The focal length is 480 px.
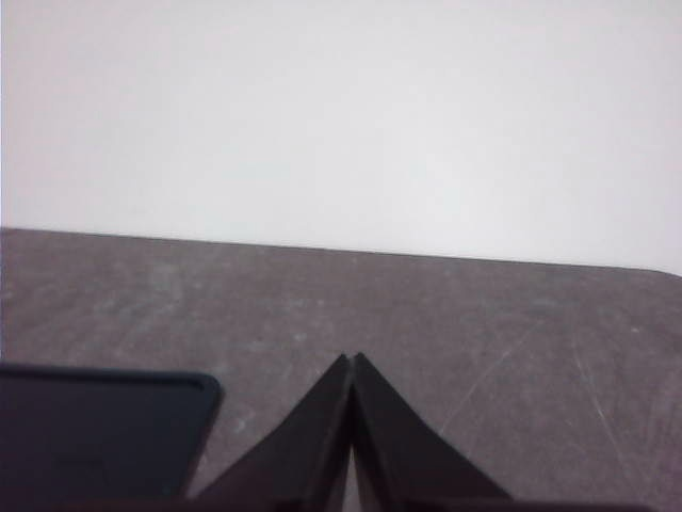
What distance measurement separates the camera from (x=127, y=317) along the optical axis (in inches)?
19.94

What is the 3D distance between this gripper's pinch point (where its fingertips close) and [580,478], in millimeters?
292

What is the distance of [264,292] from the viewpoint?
588 mm

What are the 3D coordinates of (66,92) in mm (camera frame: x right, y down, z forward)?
(-389, -223, 663)

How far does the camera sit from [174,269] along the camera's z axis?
63.8cm

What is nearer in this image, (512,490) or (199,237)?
(512,490)

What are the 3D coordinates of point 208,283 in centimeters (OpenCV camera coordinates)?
(-17.6, 3.6, 60.1)

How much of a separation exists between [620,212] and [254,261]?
548 millimetres

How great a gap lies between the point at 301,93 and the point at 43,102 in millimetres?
359

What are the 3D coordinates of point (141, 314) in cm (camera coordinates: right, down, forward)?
(-22.3, 6.4, 51.6)

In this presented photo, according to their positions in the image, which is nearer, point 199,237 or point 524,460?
point 524,460

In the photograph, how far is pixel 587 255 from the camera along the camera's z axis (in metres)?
0.747

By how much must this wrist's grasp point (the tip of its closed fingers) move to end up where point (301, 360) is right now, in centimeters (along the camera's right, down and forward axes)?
(-4.7, 7.0, 32.9)

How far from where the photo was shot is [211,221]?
0.731 metres

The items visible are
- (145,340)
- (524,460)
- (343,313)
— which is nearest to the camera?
(524,460)

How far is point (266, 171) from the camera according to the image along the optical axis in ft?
2.302

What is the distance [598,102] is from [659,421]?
17.57 inches

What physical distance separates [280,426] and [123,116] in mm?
699

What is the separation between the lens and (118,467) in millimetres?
313

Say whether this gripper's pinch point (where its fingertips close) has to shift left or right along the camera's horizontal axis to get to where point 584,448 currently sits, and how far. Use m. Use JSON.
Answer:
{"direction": "right", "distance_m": 0.176}

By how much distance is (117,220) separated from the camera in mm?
731

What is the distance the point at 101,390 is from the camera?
1.263 feet

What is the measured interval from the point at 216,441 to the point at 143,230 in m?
0.480

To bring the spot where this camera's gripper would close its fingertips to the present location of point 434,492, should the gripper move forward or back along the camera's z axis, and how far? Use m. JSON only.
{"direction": "back", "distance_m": 0.056}

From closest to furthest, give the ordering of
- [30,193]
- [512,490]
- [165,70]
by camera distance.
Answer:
[512,490]
[165,70]
[30,193]

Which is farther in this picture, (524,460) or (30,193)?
(30,193)

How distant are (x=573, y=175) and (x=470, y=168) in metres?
0.151
